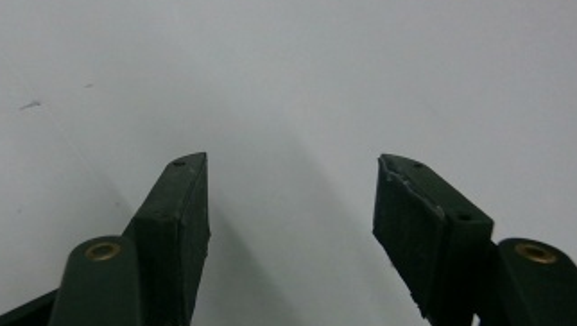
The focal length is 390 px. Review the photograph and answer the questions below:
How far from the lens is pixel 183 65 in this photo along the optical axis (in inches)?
5.78

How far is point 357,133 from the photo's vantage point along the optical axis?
0.574 ft

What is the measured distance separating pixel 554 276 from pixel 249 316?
0.091 m

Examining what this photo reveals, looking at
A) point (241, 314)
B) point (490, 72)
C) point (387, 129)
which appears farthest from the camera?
point (490, 72)

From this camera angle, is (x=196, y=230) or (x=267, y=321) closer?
(x=196, y=230)

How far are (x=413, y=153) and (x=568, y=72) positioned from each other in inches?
6.60

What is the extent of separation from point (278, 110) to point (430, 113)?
86mm

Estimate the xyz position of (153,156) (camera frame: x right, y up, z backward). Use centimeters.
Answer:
(-4.7, 0.2, -13.1)

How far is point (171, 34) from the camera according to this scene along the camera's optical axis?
0.487 feet

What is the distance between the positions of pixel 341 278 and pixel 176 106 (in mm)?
89

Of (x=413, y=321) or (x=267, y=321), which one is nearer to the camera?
(x=267, y=321)

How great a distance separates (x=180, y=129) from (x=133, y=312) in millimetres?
93

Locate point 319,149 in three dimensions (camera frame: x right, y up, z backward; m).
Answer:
(0.013, 0.006, -0.163)

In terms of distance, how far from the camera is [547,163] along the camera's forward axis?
23.1 centimetres

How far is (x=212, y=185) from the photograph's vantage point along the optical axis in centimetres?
13.7

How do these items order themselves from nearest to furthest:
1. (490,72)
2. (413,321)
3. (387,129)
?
(413,321), (387,129), (490,72)

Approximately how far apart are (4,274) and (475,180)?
0.649 ft

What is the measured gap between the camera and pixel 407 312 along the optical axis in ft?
0.516

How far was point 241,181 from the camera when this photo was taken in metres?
0.143

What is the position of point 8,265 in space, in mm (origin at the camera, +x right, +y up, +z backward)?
(-78, -29, -103)

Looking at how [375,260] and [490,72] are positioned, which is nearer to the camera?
[375,260]

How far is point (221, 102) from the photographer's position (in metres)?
0.149

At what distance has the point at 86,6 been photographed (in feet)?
0.448
